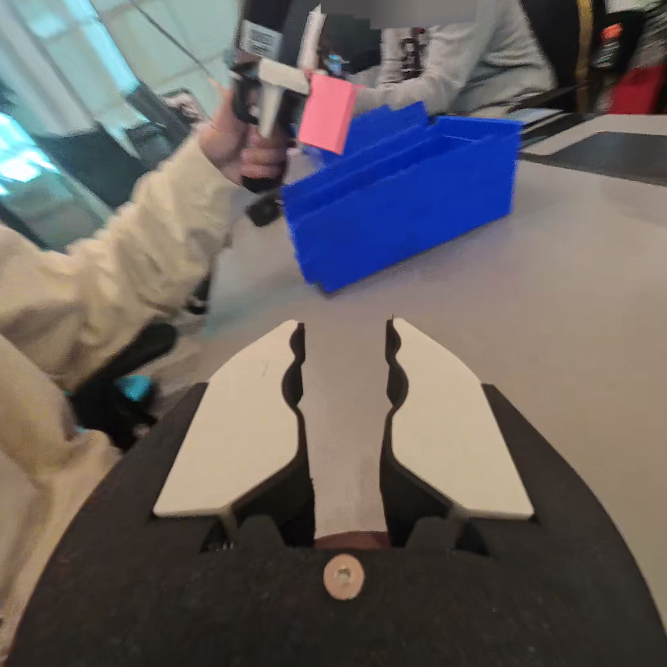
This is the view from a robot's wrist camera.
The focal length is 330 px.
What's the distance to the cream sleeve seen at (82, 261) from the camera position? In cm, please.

40.5 cm

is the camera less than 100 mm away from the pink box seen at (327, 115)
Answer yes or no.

No

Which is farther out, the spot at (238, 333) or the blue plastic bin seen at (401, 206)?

The spot at (238, 333)

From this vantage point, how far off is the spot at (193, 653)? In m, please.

0.041 m

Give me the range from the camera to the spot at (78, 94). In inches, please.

164.4 in

